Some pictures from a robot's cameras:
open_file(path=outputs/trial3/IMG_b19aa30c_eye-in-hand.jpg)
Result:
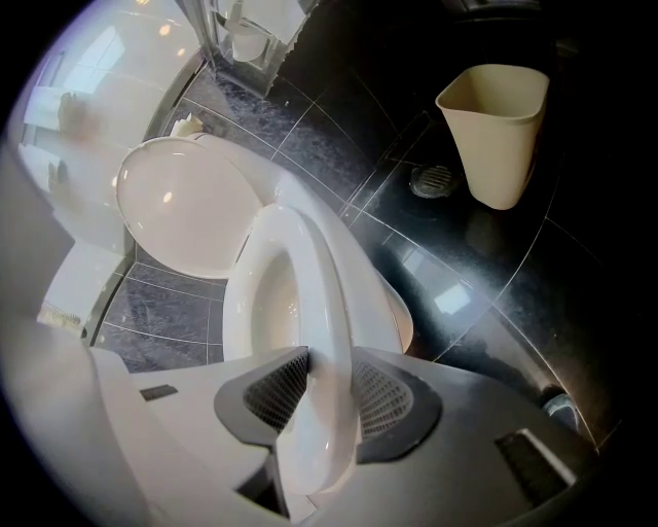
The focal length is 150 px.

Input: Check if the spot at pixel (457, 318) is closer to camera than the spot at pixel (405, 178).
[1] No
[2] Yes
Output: [2] Yes
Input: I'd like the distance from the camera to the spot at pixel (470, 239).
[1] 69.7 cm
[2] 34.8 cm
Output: [2] 34.8 cm
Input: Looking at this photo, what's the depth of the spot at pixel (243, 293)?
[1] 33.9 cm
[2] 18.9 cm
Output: [1] 33.9 cm
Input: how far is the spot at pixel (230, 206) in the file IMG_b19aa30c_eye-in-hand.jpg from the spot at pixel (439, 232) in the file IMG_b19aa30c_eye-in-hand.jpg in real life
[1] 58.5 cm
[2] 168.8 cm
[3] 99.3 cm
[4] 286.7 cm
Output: [1] 58.5 cm
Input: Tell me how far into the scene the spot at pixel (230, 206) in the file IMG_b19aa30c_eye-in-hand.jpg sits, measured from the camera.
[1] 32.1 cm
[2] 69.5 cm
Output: [1] 32.1 cm
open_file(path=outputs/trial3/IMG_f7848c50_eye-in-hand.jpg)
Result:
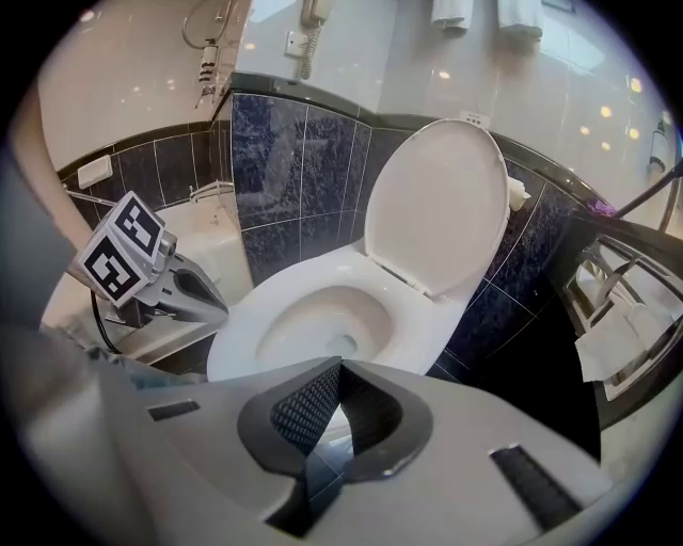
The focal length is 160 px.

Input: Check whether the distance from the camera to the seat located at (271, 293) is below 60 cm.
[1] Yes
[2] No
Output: [1] Yes
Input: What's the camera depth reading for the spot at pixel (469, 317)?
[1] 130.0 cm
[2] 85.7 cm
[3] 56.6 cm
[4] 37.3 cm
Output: [3] 56.6 cm
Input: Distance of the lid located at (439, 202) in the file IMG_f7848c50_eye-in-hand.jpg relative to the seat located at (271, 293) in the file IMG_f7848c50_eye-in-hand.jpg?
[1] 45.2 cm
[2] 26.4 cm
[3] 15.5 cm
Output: [1] 45.2 cm
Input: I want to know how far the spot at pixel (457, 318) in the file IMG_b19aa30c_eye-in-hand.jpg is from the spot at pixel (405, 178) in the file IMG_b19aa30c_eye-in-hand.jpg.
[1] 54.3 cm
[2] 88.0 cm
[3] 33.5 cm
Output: [1] 54.3 cm
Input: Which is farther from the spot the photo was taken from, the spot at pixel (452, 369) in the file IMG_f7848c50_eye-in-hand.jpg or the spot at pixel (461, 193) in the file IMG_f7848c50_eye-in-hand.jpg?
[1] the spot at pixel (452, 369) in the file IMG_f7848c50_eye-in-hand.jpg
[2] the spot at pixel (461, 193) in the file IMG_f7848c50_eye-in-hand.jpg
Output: [1] the spot at pixel (452, 369) in the file IMG_f7848c50_eye-in-hand.jpg
